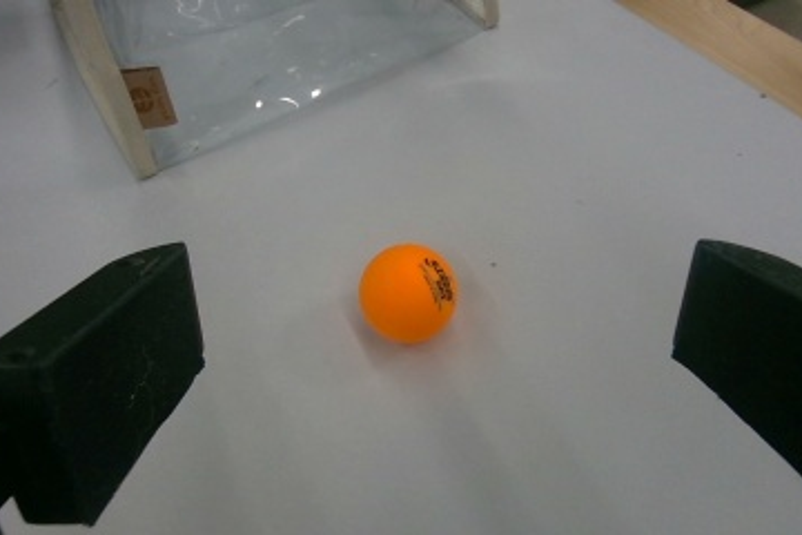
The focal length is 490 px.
**Question:** What's the actual width across the orange ball?
**Answer:** Probably around 39 mm.

**Question:** depth from camera for the orange ball
**Answer:** Estimated at 183 mm.

**Question:** What's the depth to the small brown label @ (145, 83)?
**Answer:** Roughly 234 mm from the viewpoint.

